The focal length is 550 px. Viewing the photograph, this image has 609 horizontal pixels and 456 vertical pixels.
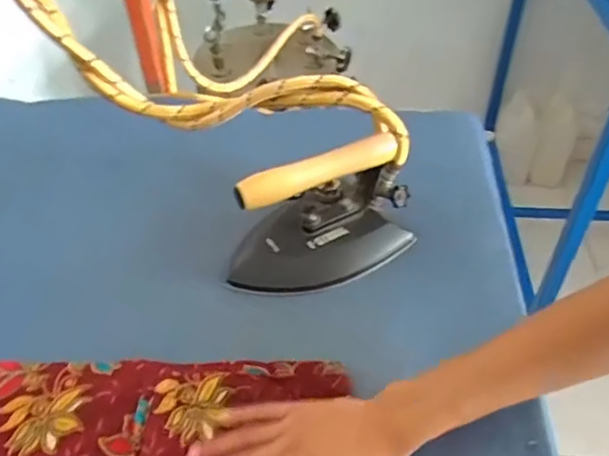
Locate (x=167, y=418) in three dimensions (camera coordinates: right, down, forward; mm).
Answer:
(-115, 160, 467)

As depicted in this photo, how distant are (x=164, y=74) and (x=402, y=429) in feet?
2.099

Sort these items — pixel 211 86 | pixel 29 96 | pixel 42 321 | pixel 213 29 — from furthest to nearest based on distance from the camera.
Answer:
pixel 29 96 → pixel 213 29 → pixel 211 86 → pixel 42 321

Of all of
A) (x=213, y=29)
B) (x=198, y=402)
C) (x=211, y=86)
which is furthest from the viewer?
(x=213, y=29)

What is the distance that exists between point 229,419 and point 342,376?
10.1cm

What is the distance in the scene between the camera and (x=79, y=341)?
23.44 inches

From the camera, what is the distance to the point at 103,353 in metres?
0.600

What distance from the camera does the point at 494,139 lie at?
2074mm

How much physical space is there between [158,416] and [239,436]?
0.076 meters

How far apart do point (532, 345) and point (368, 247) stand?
0.721ft

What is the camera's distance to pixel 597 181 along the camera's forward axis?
1213 mm

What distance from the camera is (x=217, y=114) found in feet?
2.063

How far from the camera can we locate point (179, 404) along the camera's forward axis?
474 mm

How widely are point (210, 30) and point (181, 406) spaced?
38.85 inches

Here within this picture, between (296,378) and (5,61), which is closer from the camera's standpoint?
(296,378)

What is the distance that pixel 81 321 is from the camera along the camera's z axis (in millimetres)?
597

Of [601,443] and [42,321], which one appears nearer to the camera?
[42,321]

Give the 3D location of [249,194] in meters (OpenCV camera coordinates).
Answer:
(-0.051, -0.031, 0.512)

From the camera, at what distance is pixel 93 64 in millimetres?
594

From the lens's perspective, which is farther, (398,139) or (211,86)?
(211,86)

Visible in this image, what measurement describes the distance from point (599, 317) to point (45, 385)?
1.506ft

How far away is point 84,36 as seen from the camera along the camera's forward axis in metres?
1.675

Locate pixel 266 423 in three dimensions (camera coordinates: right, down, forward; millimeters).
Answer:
(-30, 157, 443)
